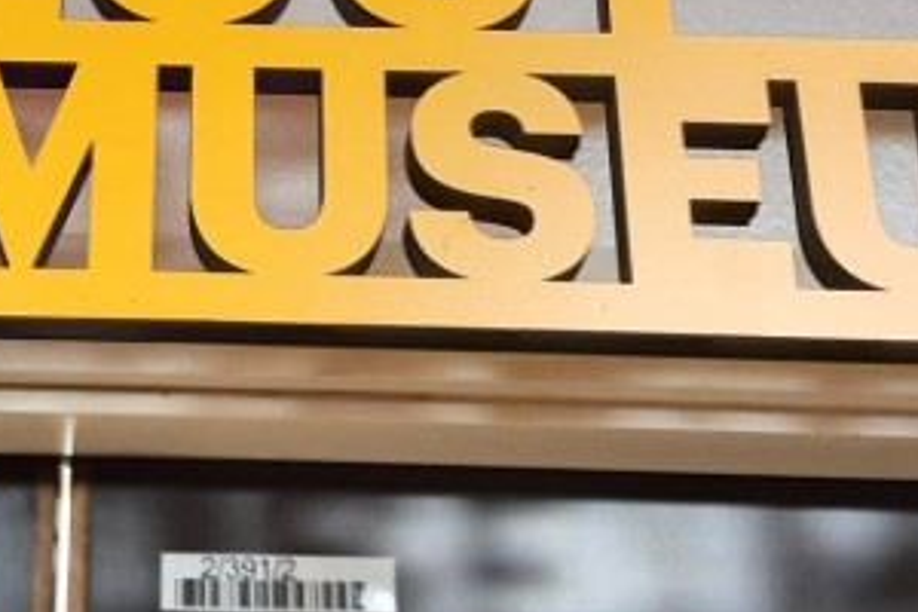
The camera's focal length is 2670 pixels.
Question: From where this photo was taken, how far away is the barcode label in centimeters? Round it.
Answer: 93 cm

